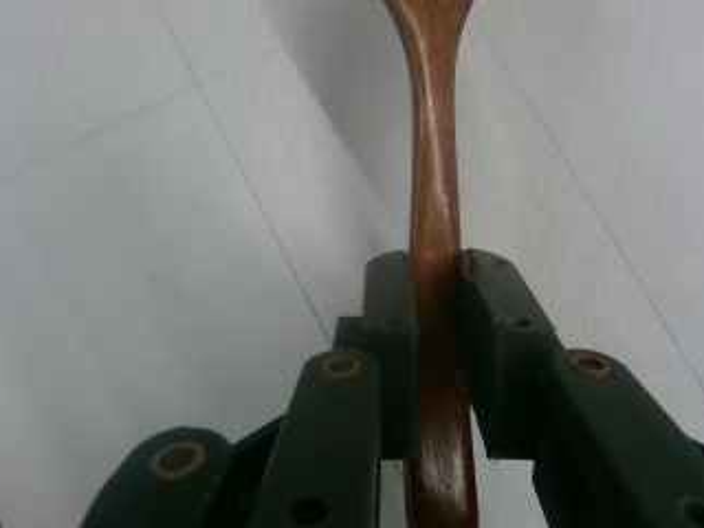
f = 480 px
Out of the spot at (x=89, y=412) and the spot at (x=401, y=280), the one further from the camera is the spot at (x=89, y=412).
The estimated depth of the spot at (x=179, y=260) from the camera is 15.4 cm.
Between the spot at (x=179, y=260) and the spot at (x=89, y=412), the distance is 5.2 cm.
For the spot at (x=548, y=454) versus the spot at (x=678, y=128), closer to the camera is the spot at (x=548, y=454).
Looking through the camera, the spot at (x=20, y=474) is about 14.9 cm away.
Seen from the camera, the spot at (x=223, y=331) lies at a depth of 15.0 cm.
